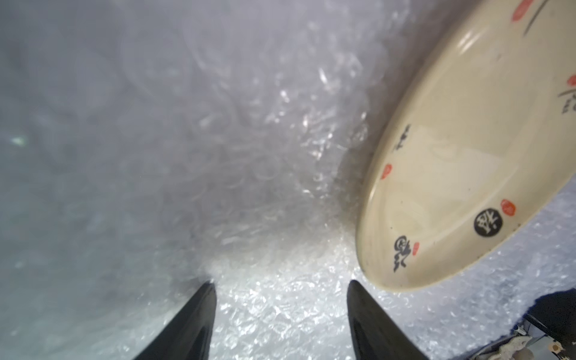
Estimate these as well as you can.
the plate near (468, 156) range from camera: 102 millimetres.
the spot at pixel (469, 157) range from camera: 102 millimetres.
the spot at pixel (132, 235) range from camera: 70 millimetres.
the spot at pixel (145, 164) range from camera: 61 millimetres.
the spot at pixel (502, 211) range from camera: 121 millimetres.
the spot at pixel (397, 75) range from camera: 71 millimetres.
